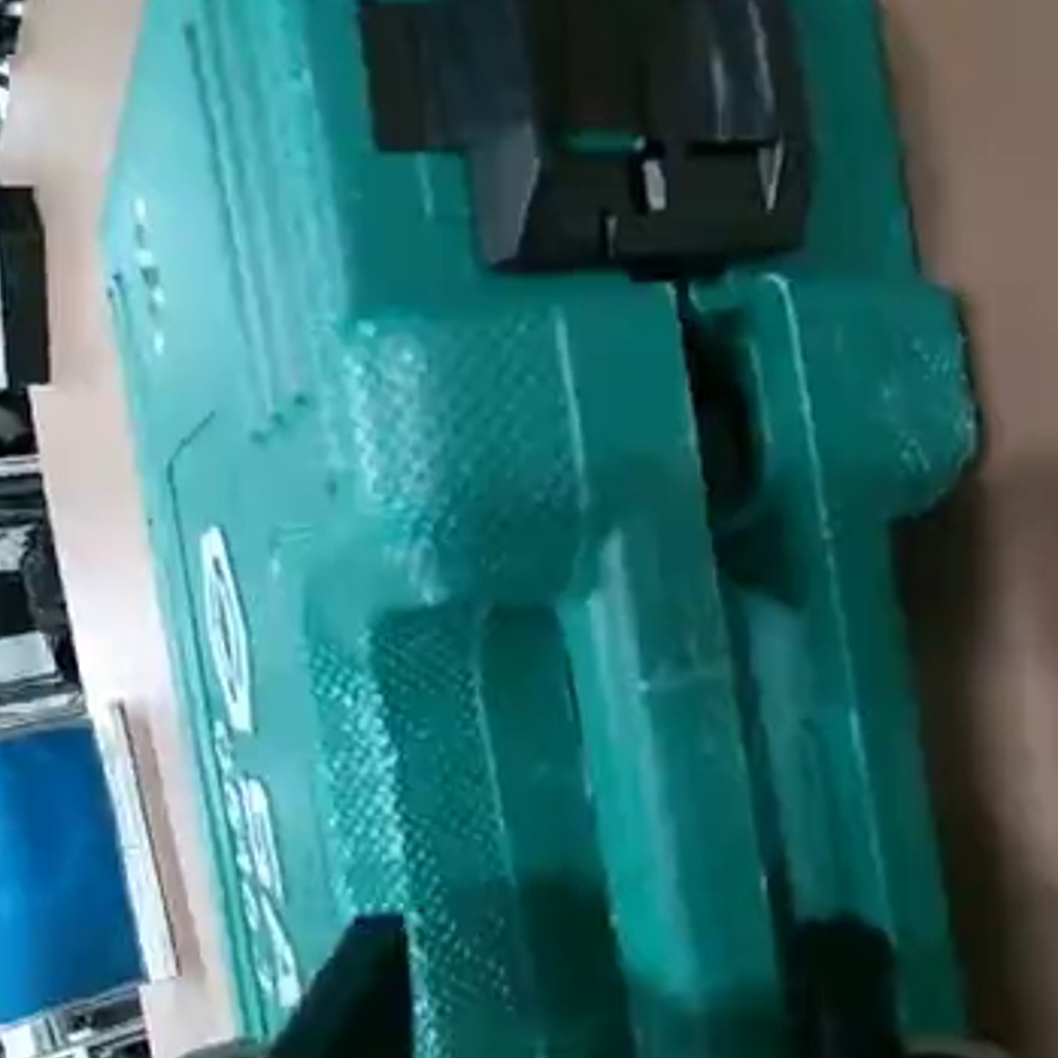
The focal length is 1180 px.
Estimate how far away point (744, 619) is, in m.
0.15
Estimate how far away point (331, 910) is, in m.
0.18
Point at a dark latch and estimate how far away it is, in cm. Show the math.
Location: (598, 53)
Edges: (368, 66), (801, 85)
Apparent size = sqrt((801 - 368)**2 + (85 - 66)**2) = 433 px
Physical size ~ 5.4 cm
Depth = focal length * physical size / apparent size = 1180 * 5.4 / 433 = 14.7 cm
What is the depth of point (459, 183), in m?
0.14
